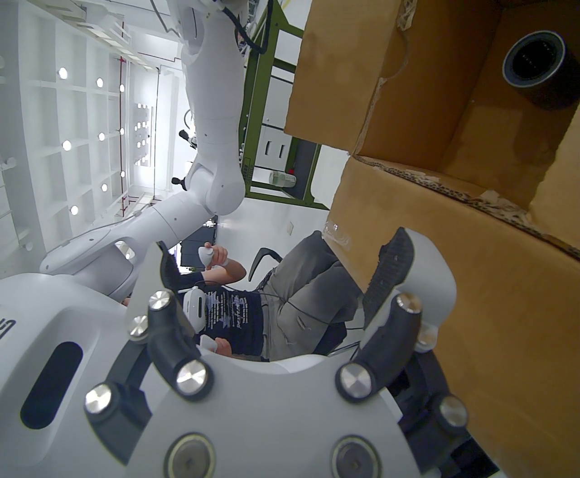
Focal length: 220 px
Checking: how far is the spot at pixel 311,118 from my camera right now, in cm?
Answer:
30.7 cm
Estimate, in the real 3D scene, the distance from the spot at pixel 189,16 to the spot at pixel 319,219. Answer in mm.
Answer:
1695 mm
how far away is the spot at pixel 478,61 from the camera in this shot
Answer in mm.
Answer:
246 mm
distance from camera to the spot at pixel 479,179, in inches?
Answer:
10.1 in
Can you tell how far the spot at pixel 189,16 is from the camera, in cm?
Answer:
24.2 cm
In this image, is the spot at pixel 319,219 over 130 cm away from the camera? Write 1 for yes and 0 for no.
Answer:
1
